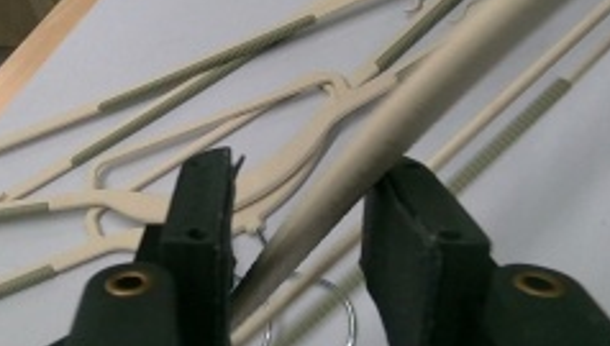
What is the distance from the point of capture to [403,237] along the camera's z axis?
8.7 centimetres

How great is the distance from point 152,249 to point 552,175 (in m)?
0.194

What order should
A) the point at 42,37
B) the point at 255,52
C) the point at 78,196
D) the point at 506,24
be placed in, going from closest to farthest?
the point at 506,24 < the point at 78,196 < the point at 255,52 < the point at 42,37

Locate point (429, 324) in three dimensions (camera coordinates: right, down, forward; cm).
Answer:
(1.7, 2.1, 8.1)

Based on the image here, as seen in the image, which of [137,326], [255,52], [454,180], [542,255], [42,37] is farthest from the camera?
[42,37]

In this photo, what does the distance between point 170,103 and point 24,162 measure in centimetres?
10.7

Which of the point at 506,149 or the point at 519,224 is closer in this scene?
the point at 519,224

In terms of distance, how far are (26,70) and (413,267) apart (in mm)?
470

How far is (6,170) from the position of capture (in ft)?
1.132

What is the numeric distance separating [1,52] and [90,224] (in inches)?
71.08

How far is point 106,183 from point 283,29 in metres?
0.141

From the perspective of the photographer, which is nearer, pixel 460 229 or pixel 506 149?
pixel 460 229

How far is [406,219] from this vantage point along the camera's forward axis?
86 millimetres

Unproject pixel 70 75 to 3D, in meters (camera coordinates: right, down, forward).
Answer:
(-0.173, -0.072, 0.392)

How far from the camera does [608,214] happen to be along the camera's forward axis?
0.720 ft

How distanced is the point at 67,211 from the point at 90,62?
14.0 centimetres

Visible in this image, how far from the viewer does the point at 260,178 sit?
27.6 cm

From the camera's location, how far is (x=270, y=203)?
264 millimetres

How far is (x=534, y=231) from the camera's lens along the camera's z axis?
0.223 metres

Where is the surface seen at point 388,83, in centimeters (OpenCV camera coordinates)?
(4.1, -4.5, 28.7)

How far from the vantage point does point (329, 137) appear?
28.4cm

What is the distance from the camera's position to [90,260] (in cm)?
27.6

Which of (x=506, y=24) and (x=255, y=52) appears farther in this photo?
(x=255, y=52)
